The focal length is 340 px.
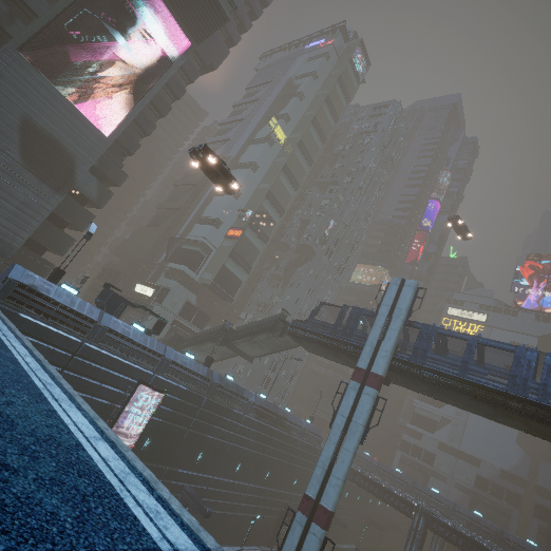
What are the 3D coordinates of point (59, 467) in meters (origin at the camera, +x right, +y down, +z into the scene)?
(-2.88, 2.55, 4.61)

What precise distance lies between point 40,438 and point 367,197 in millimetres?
77264

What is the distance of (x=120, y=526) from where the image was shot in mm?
4030

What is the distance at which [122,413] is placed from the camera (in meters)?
24.3

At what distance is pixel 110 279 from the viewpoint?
5969 centimetres

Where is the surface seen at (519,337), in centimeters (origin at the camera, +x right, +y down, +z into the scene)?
(5783, 1453, 7925)

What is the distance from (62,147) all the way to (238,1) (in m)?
24.0

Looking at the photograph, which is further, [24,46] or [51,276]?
[24,46]

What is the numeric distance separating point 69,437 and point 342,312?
84.9 feet

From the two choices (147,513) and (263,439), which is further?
(263,439)

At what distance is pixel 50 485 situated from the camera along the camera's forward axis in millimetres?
4088

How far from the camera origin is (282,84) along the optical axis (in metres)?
67.5

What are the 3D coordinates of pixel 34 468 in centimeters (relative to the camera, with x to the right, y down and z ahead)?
(-297, 237, 426)

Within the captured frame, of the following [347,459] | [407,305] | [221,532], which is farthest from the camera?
[221,532]

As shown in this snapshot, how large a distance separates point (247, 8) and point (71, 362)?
47513mm

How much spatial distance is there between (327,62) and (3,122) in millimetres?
59289

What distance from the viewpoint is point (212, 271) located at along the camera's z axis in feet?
164

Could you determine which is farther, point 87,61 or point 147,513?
point 87,61

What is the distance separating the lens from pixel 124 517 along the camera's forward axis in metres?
4.23

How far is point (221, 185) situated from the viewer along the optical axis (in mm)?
24692

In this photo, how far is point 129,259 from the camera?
2360 inches

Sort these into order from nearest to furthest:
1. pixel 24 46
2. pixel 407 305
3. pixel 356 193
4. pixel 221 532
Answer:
1. pixel 407 305
2. pixel 221 532
3. pixel 24 46
4. pixel 356 193

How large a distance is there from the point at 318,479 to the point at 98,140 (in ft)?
107
